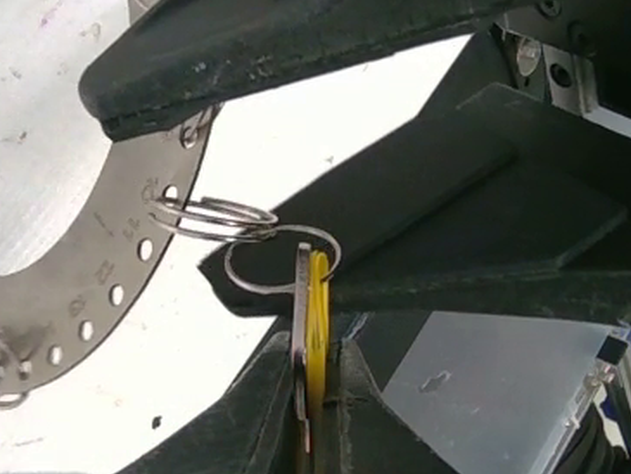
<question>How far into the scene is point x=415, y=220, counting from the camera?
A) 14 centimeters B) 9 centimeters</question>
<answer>A</answer>
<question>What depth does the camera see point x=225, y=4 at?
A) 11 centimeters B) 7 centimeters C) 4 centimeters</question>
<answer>A</answer>
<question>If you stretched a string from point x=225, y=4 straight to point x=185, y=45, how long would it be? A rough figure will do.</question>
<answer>1 centimeter</answer>
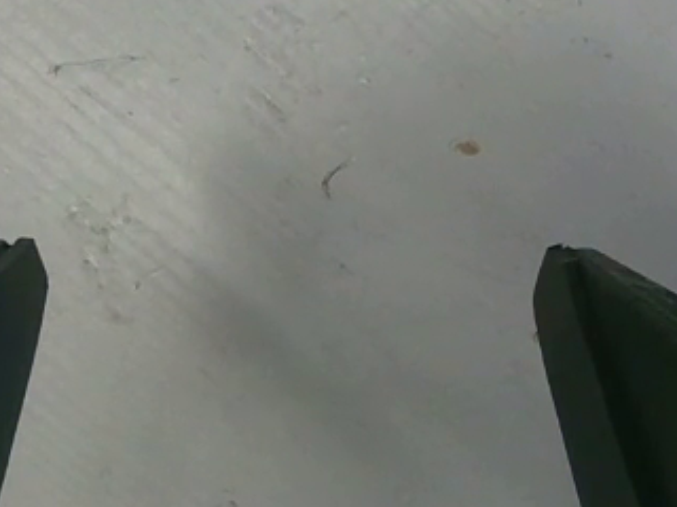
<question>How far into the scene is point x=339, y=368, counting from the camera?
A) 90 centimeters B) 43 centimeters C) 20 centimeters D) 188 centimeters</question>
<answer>C</answer>
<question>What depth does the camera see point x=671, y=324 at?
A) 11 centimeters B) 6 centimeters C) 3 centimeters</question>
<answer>A</answer>
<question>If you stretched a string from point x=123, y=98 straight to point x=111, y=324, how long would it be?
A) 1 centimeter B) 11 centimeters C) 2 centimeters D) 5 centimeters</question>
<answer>D</answer>
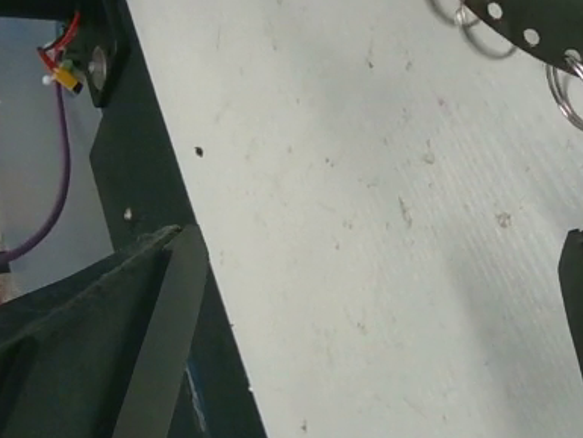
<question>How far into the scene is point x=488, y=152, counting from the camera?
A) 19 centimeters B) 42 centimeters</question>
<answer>A</answer>
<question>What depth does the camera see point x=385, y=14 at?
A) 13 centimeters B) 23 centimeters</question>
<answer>B</answer>
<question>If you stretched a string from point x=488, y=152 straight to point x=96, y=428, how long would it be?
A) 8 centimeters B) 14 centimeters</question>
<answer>B</answer>
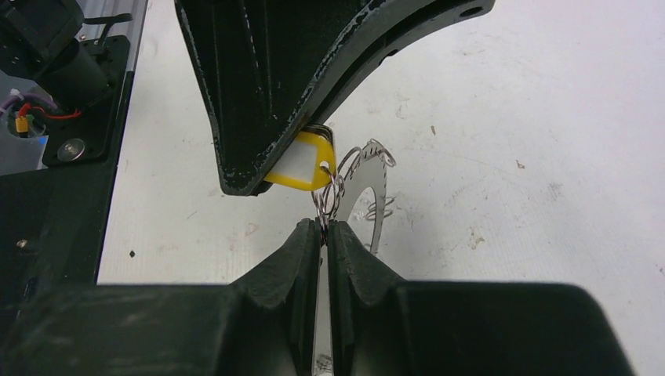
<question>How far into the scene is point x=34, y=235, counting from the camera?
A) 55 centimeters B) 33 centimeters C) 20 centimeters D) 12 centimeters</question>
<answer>B</answer>
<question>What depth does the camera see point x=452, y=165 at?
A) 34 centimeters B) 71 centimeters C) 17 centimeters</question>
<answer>A</answer>
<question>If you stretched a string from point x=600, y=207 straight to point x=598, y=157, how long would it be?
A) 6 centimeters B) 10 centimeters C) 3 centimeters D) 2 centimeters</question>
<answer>A</answer>
